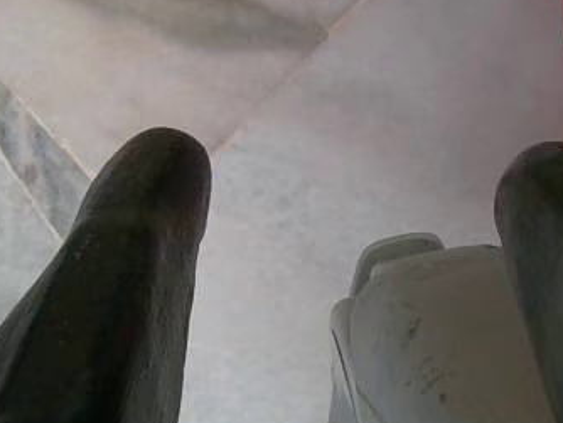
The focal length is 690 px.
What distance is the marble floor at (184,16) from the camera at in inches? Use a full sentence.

Looking through the camera, the marble floor at (184,16) is about 23.3 inches away.

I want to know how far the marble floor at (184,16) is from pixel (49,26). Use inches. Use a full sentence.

A straight line from the marble floor at (184,16) to pixel (49,26) would be 4.8 inches long.

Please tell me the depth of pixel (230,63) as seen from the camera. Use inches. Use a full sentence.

The picture puts pixel (230,63) at a depth of 22.8 inches.

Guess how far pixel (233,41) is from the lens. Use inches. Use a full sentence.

From the look of it, pixel (233,41) is 23.0 inches from the camera.

